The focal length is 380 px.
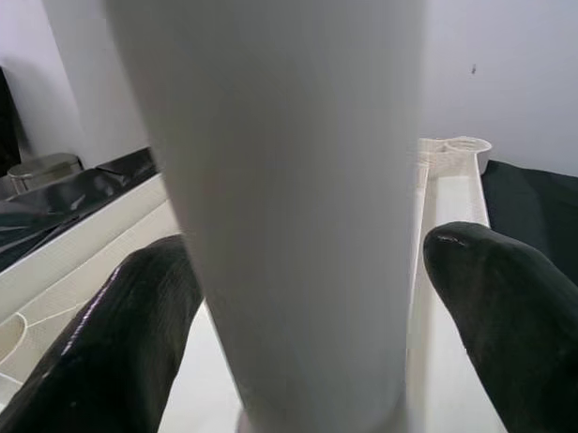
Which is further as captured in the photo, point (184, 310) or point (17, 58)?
point (17, 58)

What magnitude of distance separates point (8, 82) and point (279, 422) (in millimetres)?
1095

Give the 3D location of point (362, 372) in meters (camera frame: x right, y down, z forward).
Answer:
(0.013, 0.028, 0.069)

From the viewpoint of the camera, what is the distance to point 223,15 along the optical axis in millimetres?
46

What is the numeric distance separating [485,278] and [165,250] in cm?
6.5

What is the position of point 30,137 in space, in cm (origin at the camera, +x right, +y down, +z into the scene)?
(-63.3, -19.4, 91.4)

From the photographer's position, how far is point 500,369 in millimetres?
70

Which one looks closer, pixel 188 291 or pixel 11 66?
pixel 188 291

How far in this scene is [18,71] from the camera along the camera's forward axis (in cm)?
83.5

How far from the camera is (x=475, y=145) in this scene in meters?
0.468

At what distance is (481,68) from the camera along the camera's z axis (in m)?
0.460

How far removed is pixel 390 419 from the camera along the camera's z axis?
0.090 metres

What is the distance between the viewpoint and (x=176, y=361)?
0.241 ft

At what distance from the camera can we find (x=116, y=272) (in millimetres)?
74

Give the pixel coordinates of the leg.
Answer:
(296, 204)

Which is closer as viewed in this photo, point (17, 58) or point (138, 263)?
point (138, 263)

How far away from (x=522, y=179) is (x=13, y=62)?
1018 millimetres
